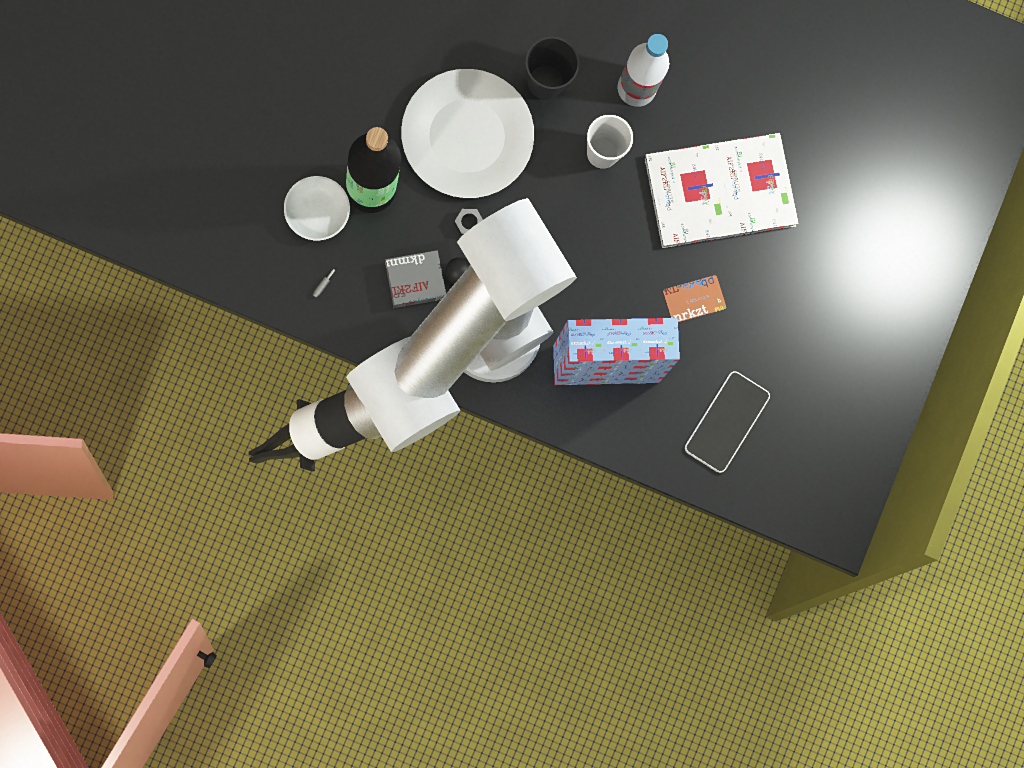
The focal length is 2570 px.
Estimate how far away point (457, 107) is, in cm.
390.1
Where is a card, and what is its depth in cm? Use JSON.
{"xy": [694, 298], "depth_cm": 388.8}
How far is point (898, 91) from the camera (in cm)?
396.8
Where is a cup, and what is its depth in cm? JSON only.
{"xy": [608, 140], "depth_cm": 391.3}
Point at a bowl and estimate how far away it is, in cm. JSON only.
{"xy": [316, 208], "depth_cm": 385.8}
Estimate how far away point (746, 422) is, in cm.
385.6
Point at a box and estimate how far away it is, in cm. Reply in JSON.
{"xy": [615, 351], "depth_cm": 364.9}
